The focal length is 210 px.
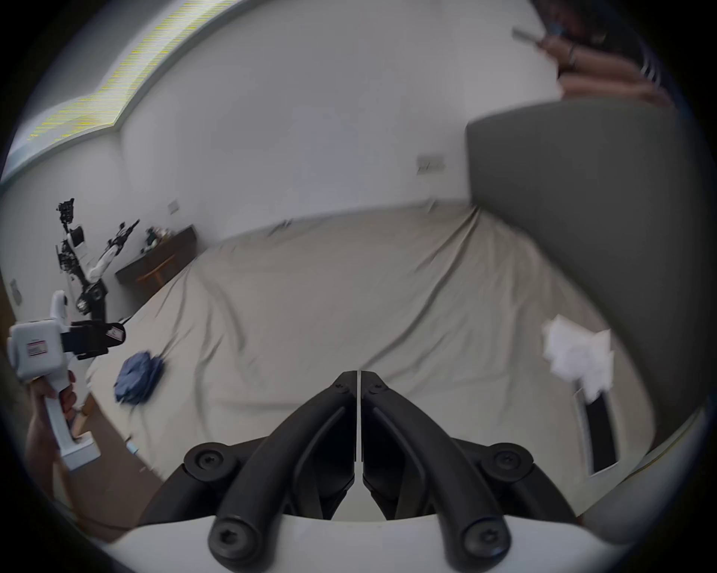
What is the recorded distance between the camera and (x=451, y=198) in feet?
4.100

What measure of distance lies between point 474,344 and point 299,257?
0.732 m

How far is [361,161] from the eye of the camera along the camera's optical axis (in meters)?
1.184

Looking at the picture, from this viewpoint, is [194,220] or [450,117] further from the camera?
[194,220]

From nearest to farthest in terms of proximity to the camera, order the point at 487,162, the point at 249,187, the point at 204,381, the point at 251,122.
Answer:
the point at 204,381 → the point at 487,162 → the point at 251,122 → the point at 249,187

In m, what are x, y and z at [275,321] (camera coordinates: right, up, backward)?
(-0.220, -0.091, -0.530)

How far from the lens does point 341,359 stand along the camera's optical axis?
0.399m

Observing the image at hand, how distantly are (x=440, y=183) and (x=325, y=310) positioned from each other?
3.817 ft

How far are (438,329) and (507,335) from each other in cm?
14.5

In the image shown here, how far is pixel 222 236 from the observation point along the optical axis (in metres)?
1.572

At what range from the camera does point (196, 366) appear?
16.42 inches

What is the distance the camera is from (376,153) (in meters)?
1.144

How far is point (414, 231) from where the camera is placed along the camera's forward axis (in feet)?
2.881

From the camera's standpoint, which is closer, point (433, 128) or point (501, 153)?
point (501, 153)

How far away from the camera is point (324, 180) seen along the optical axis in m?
1.274

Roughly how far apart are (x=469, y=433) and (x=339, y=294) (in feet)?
1.498

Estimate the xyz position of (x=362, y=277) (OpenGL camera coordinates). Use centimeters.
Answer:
(1.1, 2.9, -63.6)

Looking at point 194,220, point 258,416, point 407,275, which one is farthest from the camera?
point 194,220

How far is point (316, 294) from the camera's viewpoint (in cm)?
60.3

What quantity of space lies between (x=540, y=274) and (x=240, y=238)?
5.738ft

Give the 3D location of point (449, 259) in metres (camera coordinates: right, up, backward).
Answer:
(0.287, 0.086, -0.629)

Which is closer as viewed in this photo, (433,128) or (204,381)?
(204,381)

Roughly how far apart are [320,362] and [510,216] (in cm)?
90.8
